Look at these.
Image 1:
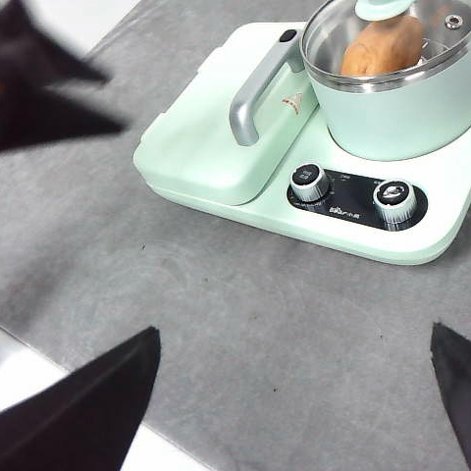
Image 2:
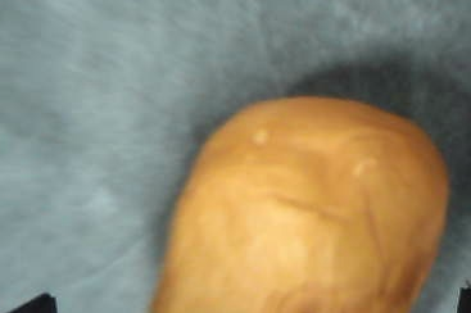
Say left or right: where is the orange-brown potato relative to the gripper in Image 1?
Right.
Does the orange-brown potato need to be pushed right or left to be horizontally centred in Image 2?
Left.
